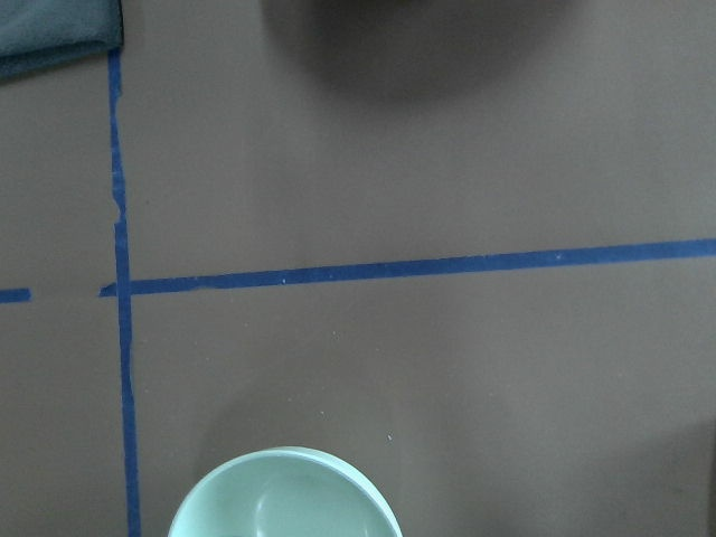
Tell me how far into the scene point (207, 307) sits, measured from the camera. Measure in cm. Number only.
34.2
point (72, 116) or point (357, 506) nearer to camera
point (357, 506)
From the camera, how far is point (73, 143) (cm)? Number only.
36.1
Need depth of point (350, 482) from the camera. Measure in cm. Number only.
31.2
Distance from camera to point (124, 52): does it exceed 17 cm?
Yes
